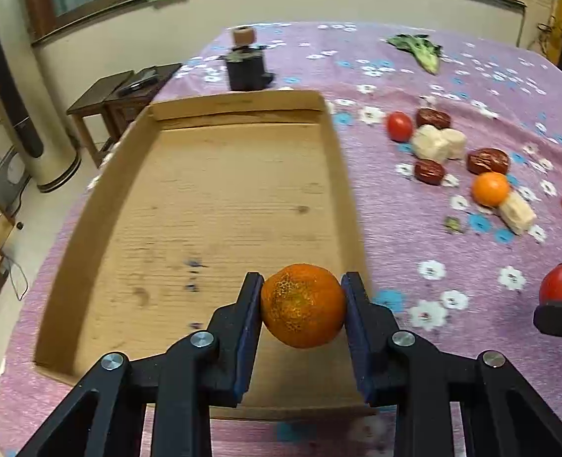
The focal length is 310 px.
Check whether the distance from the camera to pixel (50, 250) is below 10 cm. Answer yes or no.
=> no
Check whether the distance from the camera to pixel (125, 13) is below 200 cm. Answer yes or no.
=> yes
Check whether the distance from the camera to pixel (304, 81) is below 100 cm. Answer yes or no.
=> yes
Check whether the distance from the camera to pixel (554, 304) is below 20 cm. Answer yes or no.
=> yes
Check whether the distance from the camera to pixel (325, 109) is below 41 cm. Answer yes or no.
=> yes
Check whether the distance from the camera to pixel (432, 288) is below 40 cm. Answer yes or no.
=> yes
